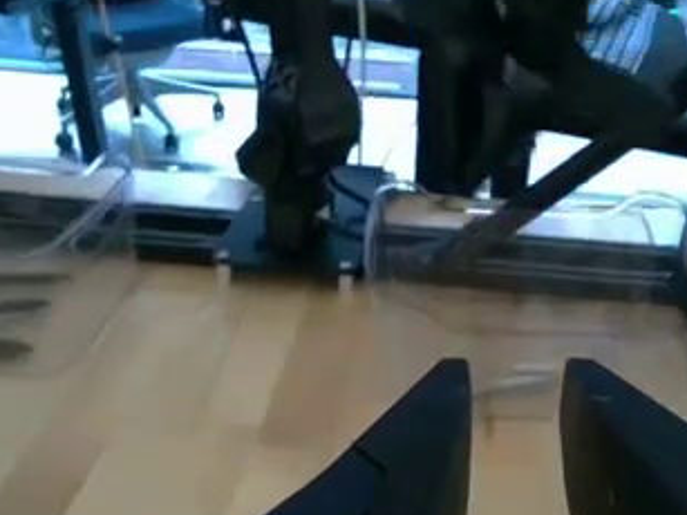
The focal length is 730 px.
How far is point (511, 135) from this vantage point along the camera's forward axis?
40.0 centimetres

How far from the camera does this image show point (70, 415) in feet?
1.71

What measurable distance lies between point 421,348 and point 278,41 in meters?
0.26

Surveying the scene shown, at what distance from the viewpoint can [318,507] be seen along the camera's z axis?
6.4 centimetres

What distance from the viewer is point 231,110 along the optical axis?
10.671 feet

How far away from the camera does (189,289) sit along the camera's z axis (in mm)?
650

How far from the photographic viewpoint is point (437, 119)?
419mm

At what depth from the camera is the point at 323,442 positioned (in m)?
0.49

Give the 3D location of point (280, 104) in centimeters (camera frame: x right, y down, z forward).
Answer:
(-4.7, -12.0, 58.4)

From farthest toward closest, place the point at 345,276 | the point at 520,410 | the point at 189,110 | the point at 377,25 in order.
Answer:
the point at 189,110, the point at 377,25, the point at 345,276, the point at 520,410

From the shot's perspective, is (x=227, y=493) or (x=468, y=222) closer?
(x=227, y=493)

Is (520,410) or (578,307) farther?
(578,307)

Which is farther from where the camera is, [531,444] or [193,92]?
[193,92]

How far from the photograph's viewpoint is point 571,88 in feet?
1.14

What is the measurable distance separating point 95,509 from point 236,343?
0.17 m

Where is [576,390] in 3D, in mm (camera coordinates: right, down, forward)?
(30, 17, 90)

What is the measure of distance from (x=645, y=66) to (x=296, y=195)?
56.8 centimetres

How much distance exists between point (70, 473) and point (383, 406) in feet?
0.67

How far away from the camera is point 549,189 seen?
1.974ft

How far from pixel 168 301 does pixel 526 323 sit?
30.1cm

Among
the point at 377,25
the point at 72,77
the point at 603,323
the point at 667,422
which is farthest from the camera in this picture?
the point at 72,77

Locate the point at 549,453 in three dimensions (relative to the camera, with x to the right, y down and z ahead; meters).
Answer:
(0.140, 0.133, 0.475)

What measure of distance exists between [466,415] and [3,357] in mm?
552
